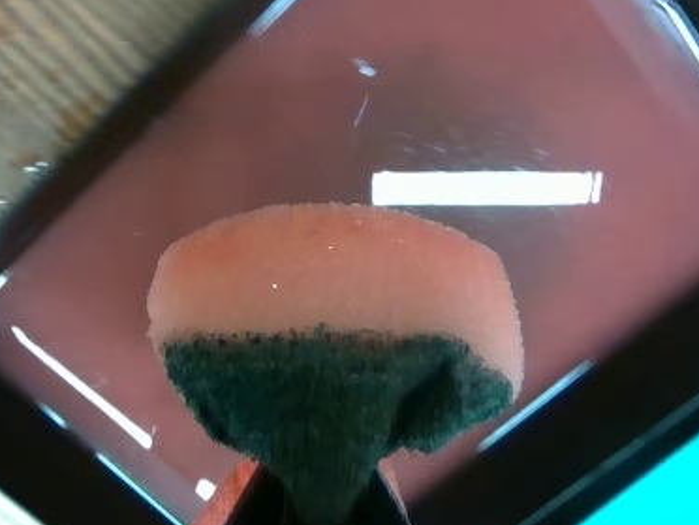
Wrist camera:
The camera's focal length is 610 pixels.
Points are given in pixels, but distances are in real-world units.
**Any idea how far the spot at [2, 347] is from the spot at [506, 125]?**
19.5 centimeters

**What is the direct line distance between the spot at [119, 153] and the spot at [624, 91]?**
16.9 centimeters

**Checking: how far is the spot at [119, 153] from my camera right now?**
19.9 centimeters

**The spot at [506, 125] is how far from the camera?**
20.7 centimeters

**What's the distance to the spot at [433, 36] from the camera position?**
19.7 centimeters

